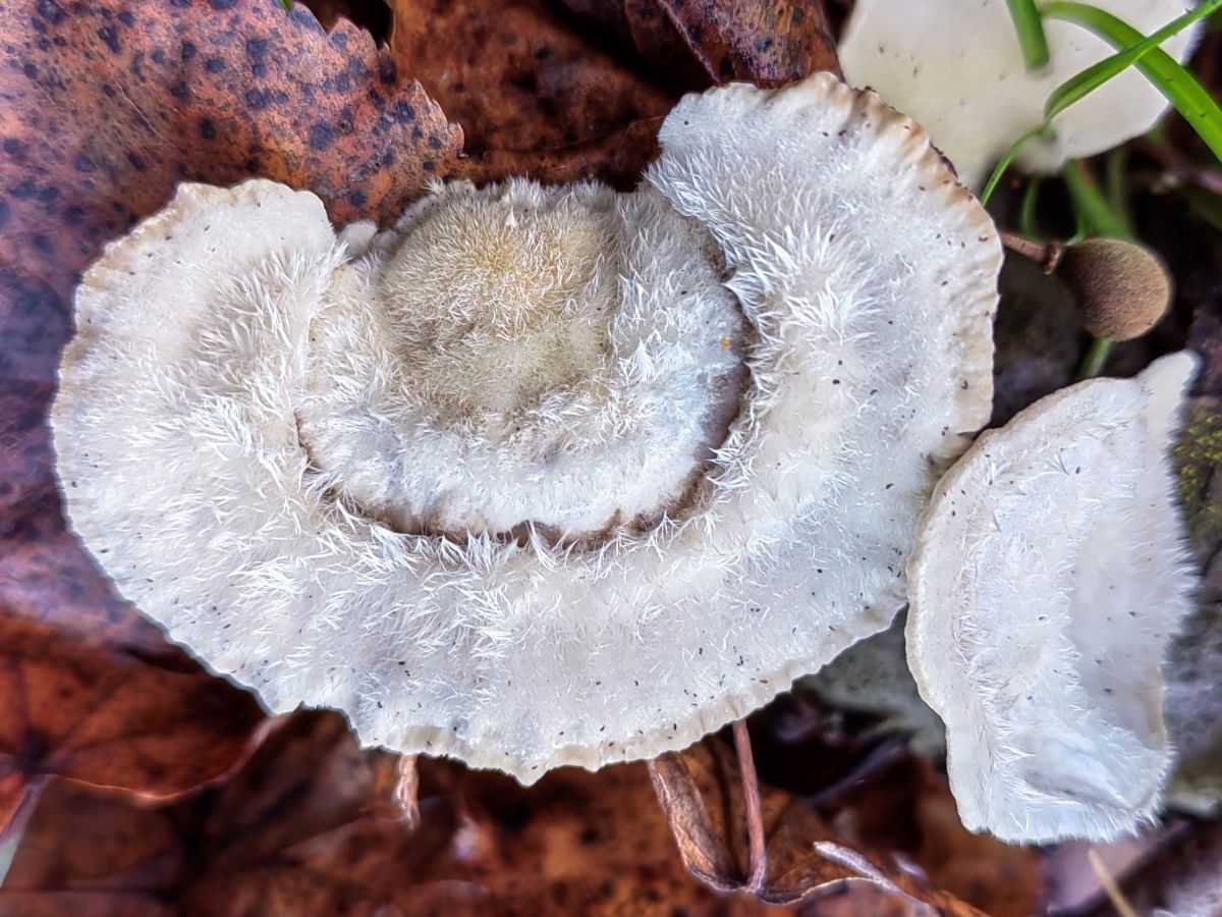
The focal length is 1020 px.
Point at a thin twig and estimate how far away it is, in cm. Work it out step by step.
Position in the image: (752, 809)
Edges: (741, 720), (759, 893)
Size in the image = √((759 − 741)² + (893 − 720)²) = 174 px
Actual size ≈ 1.2 cm
Depth = focal length × actual size ÷ size in the image = 1020 × 1.2 ÷ 174 = 7.0 cm
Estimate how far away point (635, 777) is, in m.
0.074
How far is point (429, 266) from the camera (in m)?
0.060
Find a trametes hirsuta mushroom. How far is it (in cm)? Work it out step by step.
Position in the image: (538, 427)
Edges: (75, 515), (985, 346)
Size in the image = √((985 − 75)² + (515 − 346)²) = 926 px
Actual size ≈ 5.3 cm
Depth = focal length × actual size ÷ size in the image = 1020 × 5.3 ÷ 926 = 5.8 cm
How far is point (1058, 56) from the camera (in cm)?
6.6
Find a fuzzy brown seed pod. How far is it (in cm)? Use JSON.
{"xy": [1116, 286], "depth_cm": 6.2}
